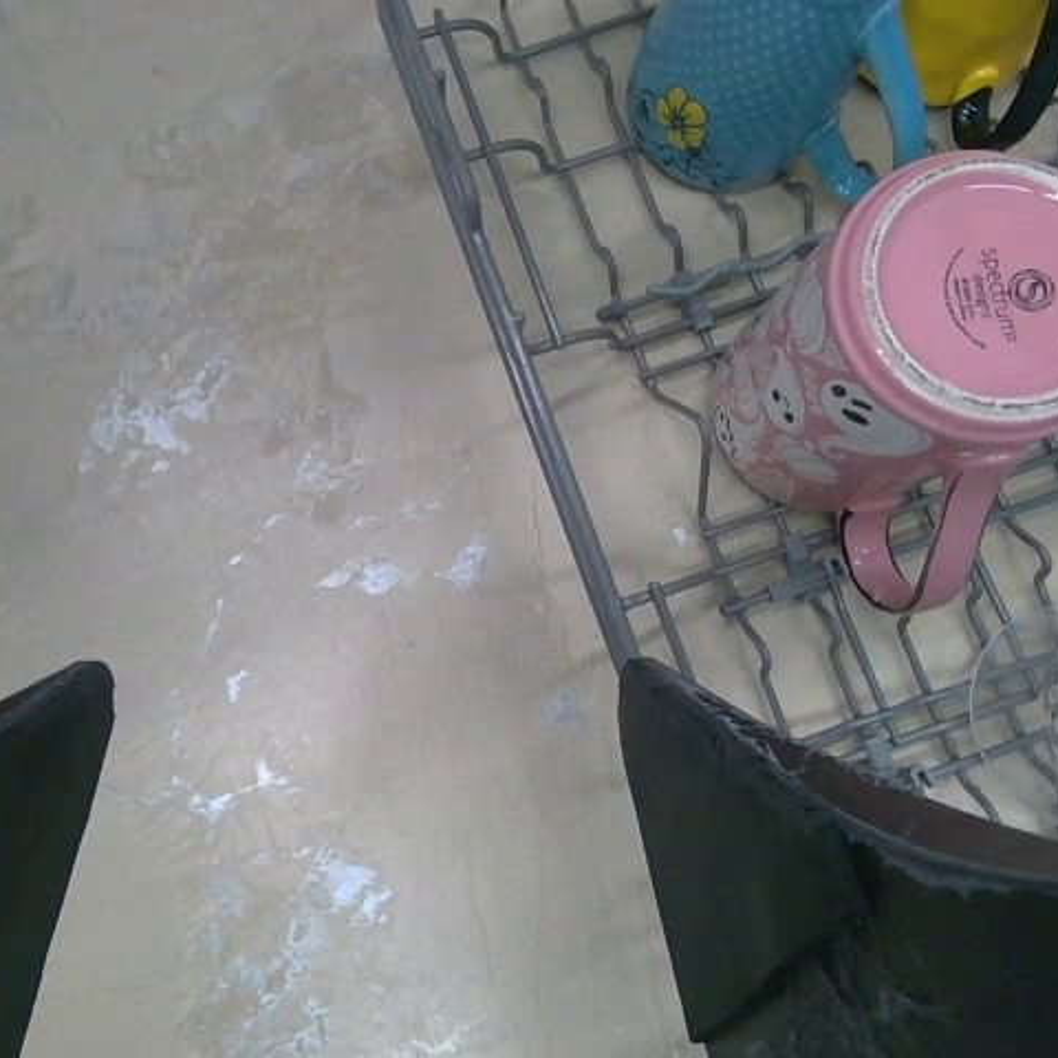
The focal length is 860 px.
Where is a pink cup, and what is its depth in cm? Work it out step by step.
Position in the image: (931, 342)
Opposite edges: (818, 252), (1033, 442)
Span in the image = sqrt((1033 - 818)^2 + (442 - 252)^2) = 287 px
Actual span ≈ 7.8 cm
Distance from the camera = focal length * actual span / span in the image = 860 * 7.8 / 287 = 23.4 cm
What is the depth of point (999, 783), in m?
0.328
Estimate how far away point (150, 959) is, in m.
0.338
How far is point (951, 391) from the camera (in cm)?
22.8
